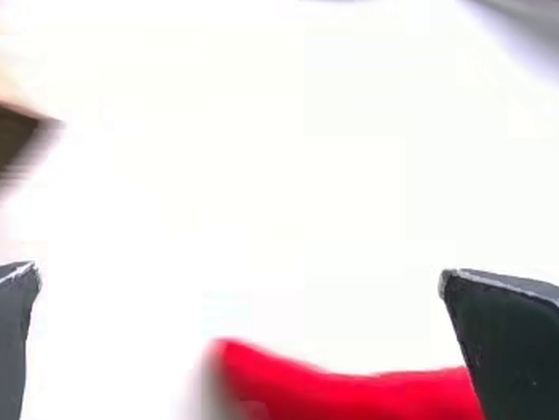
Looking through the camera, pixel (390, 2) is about twelve inches away.
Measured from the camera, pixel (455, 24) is twelve inches away.
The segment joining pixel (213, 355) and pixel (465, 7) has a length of nine inches.
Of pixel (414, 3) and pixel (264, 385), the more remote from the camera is pixel (414, 3).
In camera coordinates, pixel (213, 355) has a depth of seven inches.
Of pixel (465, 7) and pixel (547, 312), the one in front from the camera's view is pixel (547, 312).
